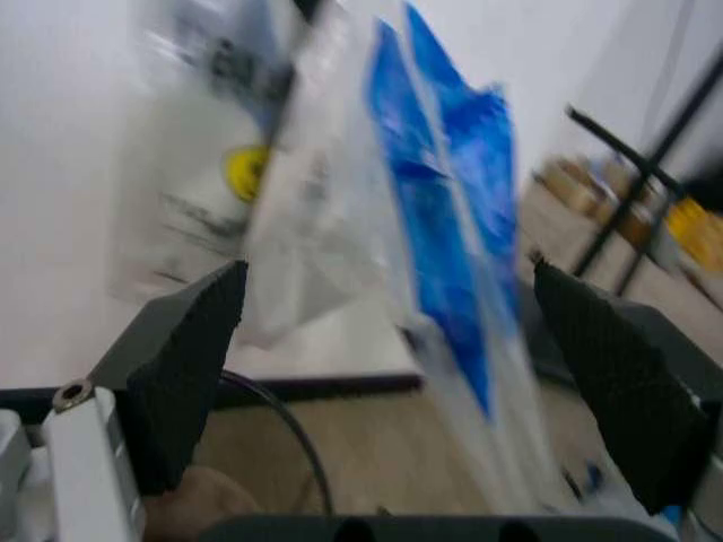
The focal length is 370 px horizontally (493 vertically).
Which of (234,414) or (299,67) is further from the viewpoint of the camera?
(234,414)

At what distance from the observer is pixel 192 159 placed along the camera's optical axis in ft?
1.32

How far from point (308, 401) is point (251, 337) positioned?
0.28m

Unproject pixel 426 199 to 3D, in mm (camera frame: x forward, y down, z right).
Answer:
(236, -34, 41)

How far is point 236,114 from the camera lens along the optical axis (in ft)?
1.31

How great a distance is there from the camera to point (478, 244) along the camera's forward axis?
0.772ft

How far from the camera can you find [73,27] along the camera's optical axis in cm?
32.7

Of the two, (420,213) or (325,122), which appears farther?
(325,122)

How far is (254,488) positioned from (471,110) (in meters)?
0.54

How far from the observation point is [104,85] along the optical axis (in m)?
0.36

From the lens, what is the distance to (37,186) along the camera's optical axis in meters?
0.37

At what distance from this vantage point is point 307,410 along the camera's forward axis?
733 millimetres

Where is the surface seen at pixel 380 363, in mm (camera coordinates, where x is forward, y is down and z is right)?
(812, 152, 39)

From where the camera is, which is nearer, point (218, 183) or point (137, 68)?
point (137, 68)

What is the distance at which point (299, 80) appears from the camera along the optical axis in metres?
0.38

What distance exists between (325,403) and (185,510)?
0.38 meters

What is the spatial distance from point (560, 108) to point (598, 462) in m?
0.77

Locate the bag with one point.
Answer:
(446,215)
